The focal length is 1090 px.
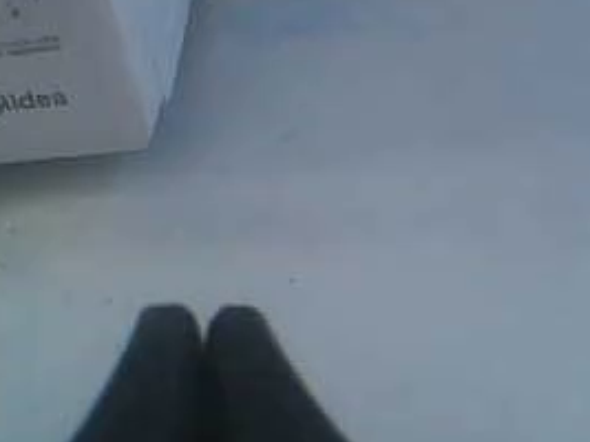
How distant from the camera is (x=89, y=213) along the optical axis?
393 millimetres

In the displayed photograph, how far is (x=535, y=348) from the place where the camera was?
0.322 meters

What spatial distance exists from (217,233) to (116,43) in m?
0.075

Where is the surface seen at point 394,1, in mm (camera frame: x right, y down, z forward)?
(44, -96, 474)

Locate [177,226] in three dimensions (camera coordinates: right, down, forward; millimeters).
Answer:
(-41, 2, 381)

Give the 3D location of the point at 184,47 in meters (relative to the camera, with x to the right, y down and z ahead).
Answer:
(-0.048, -0.075, 0.469)

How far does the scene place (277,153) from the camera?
0.405 meters

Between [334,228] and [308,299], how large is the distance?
0.108 ft

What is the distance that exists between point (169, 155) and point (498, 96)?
125 mm

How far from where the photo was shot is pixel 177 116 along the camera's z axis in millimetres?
431

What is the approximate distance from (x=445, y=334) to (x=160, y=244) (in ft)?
0.339

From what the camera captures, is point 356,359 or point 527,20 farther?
point 527,20

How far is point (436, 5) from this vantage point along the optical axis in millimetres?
466

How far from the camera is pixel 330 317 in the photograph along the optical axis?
340 mm

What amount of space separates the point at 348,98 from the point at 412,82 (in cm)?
2.5

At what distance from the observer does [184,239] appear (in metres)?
0.376

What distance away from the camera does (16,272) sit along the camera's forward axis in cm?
37.3

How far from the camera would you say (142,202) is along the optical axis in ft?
1.294

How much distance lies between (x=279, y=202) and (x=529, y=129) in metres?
0.092
